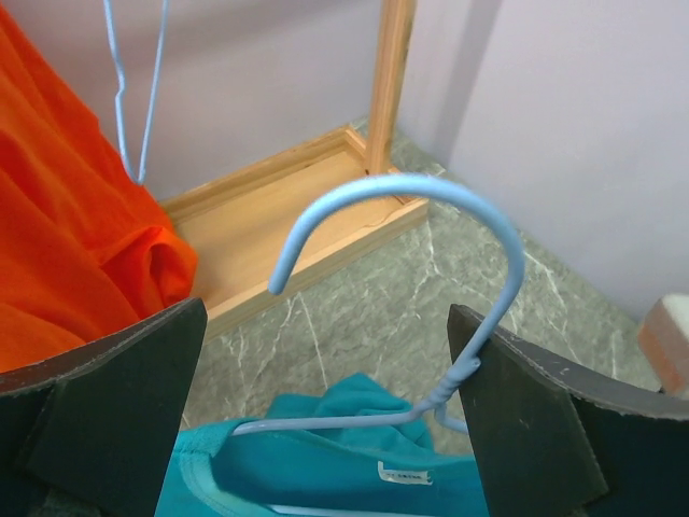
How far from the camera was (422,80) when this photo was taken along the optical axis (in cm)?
79.6

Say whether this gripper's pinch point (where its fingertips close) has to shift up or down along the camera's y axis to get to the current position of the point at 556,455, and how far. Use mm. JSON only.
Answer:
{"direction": "down", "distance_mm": 17}

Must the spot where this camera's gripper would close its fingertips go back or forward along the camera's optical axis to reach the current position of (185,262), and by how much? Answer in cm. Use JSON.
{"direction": "forward", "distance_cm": 35.0}

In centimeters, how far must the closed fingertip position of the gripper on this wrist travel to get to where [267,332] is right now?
46.7

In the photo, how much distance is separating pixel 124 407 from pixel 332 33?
75.8 cm

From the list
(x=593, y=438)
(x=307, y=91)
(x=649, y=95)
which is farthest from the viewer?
(x=307, y=91)

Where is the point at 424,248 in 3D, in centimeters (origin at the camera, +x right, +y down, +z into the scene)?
(13.4, -2.1, 69.6)

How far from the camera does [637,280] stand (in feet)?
2.038

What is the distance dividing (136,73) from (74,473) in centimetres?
64.3

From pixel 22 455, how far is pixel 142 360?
1.51 inches

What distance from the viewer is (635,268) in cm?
61.6

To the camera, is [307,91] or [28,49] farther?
[307,91]

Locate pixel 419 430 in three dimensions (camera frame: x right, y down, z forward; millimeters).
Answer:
(91, 202, 502)

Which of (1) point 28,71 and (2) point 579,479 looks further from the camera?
(1) point 28,71

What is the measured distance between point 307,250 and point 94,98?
0.370m

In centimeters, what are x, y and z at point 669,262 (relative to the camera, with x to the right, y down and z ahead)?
(44.7, 0.1, 57.2)

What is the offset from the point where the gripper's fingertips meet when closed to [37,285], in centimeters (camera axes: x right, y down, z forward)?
(-23.6, 0.2, 18.1)

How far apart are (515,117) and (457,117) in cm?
12.4

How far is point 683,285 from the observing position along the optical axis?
0.572 meters

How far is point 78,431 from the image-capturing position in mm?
79

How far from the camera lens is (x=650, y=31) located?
1.555 ft

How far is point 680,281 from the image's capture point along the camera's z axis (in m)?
0.571

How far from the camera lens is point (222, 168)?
2.576ft

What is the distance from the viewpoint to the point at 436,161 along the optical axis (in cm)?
82.8

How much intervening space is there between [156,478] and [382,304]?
0.529m

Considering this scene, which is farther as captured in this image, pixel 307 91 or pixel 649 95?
pixel 307 91

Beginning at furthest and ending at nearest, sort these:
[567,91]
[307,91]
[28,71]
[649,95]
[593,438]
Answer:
1. [307,91]
2. [567,91]
3. [649,95]
4. [28,71]
5. [593,438]
